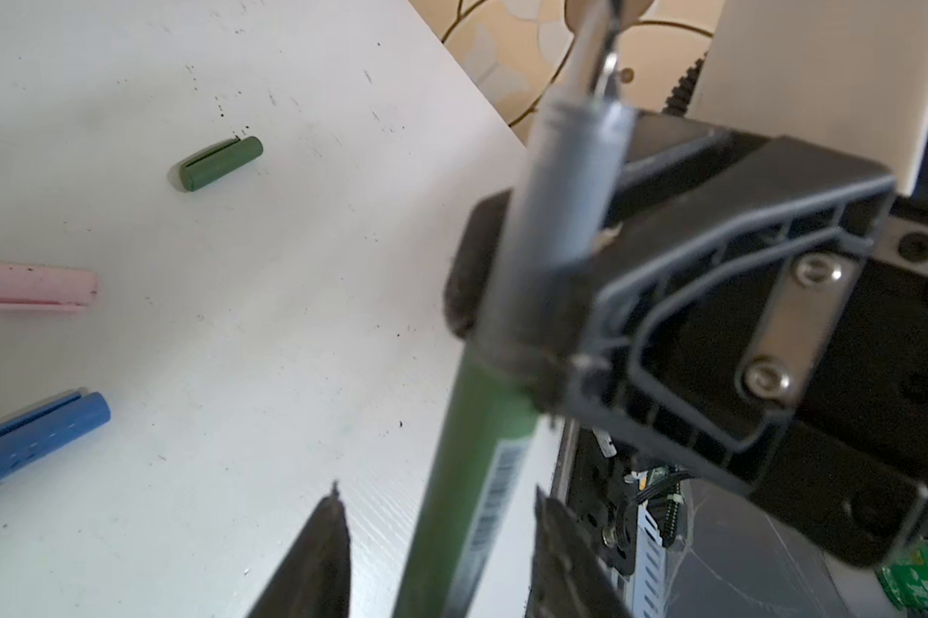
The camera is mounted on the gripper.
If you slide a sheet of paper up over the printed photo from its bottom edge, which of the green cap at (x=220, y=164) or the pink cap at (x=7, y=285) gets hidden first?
the pink cap
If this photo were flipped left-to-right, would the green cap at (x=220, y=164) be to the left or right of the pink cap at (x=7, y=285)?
left
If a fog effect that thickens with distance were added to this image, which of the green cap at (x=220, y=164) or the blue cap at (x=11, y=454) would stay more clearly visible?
the blue cap
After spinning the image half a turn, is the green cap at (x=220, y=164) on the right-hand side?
yes
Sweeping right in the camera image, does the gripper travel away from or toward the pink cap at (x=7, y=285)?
away from
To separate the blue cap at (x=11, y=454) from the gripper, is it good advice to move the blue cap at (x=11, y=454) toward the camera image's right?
no
